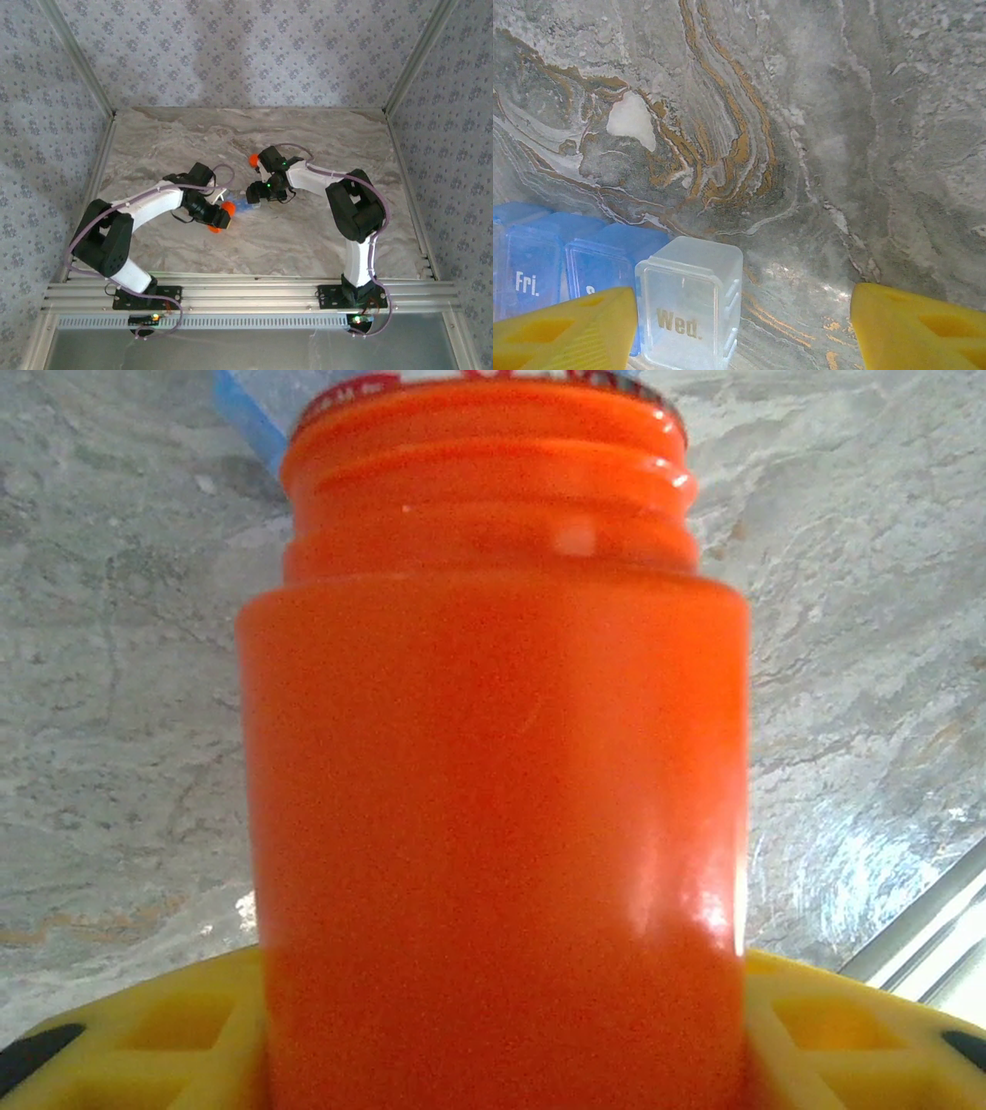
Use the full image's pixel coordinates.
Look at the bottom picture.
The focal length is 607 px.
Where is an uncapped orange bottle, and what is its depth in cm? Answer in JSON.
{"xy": [493, 800], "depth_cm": 5.1}
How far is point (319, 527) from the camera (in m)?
0.059
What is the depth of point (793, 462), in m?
0.147
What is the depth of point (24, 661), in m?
0.092
